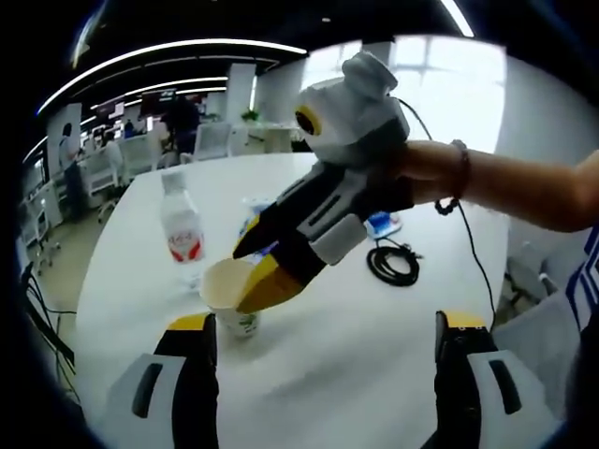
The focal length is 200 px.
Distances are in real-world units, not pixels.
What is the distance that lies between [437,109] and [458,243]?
2.412 m

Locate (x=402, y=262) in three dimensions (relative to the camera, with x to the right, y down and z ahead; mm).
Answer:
(171, 65, 379)

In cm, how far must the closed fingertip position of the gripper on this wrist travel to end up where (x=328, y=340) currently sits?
13.4

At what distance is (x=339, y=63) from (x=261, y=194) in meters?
3.861

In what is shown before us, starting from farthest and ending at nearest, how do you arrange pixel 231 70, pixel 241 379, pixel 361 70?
1. pixel 231 70
2. pixel 241 379
3. pixel 361 70

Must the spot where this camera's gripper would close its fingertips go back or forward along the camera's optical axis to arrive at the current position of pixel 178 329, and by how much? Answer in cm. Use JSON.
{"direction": "back", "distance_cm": 5.5}

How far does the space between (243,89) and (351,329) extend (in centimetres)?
614.2

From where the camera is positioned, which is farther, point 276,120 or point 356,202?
point 276,120

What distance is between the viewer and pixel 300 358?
0.650 ft

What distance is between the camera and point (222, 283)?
199mm

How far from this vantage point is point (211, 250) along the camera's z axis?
1.085ft

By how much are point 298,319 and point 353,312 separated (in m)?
0.080

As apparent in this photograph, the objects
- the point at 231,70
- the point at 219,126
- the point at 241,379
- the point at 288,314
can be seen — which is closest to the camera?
the point at 241,379

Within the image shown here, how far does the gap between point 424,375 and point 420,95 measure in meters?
2.980

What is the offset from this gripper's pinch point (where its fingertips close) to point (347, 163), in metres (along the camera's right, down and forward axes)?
(0.024, -0.101, 0.016)

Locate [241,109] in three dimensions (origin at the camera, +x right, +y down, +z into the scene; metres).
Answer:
(-2.198, -3.387, 4.508)

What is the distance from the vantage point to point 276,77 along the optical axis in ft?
14.239

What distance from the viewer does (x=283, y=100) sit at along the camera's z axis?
4360mm

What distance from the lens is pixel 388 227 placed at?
1.576 feet

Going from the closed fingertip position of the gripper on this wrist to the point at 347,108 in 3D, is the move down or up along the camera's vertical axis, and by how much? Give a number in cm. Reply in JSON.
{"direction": "up", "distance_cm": 12.7}

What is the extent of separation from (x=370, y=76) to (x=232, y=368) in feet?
0.964

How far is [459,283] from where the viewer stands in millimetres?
336

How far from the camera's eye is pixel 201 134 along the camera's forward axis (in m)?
1.563

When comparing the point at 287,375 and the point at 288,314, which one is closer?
the point at 287,375

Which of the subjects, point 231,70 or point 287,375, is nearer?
point 287,375

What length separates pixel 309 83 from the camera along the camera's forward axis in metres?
3.530

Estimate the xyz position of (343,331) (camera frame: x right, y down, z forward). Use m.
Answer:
(0.031, 0.133, 0.237)
